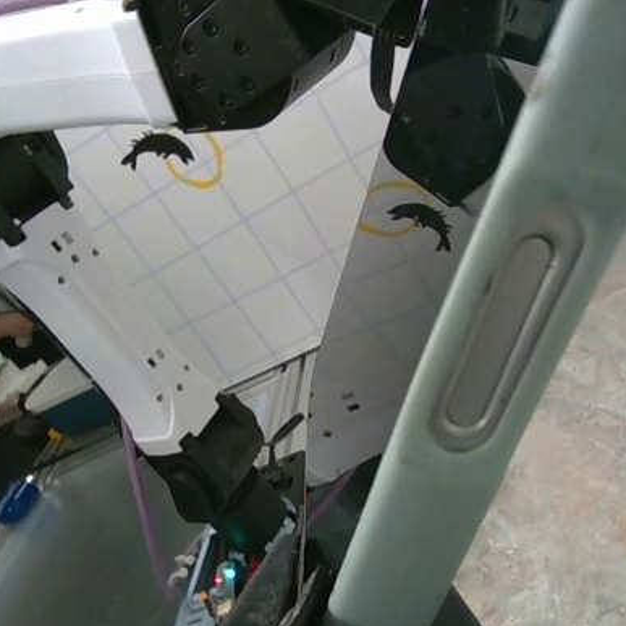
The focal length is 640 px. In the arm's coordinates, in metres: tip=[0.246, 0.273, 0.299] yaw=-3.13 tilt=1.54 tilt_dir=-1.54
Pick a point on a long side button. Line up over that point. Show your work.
Long side button: at (500, 335)
Spot straight below the gripper: below the image
Gap right in the image ~ 0.035 m
Gap up in the image ~ -0.022 m, ignoring height (the point only appears above the landing spot because of the viewpoint)
Image right, in the arm's axes = (cos(yaw), sin(yaw)) = (cos(-3.13), sin(-3.13)) = (-1.000, -0.012)
Image up, in the arm's axes = (-sin(yaw), cos(yaw)) = (0.012, -1.000)
Move = gap right * image right + gap up * image up = 0.035 * (-1.000, -0.012) + (-0.022) * (0.012, -1.000) = (-0.035, 0.022) m
New position = tip + move = (0.246, 0.273) + (-0.035, 0.022) = (0.211, 0.295) m
Length of the move = sqrt((-0.035)**2 + 0.022**2) = 0.041 m
Lined up before the move (within 0.02 m)? 0.041 >= 0.02, so no
